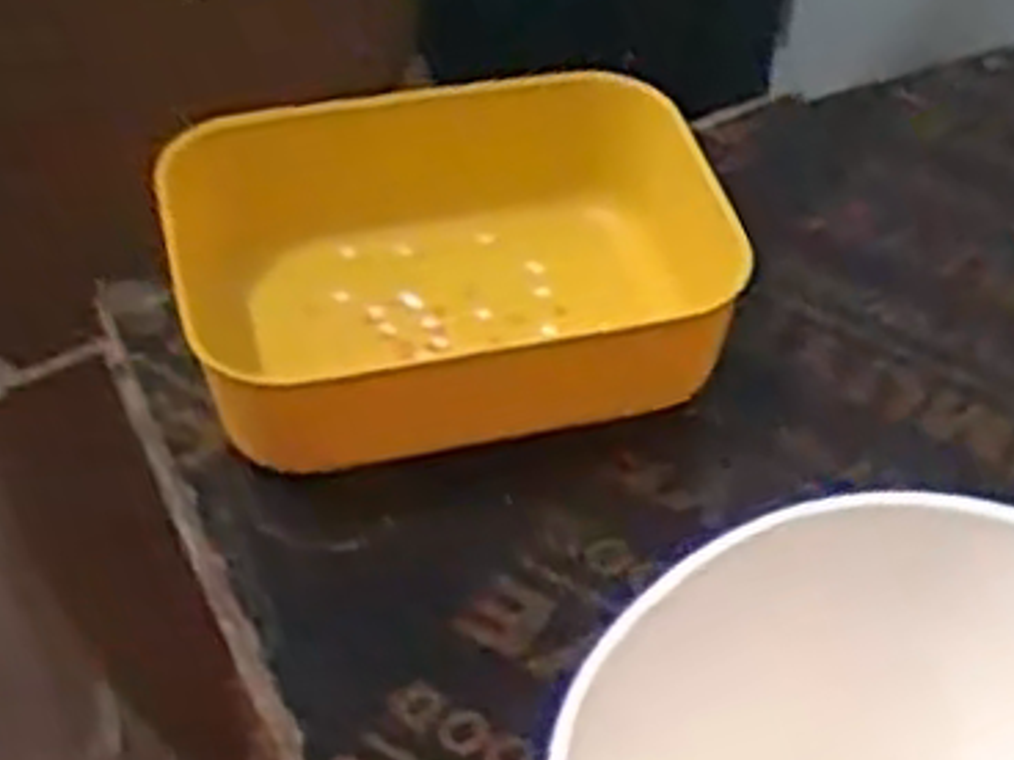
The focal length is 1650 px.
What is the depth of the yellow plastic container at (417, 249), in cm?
60.4
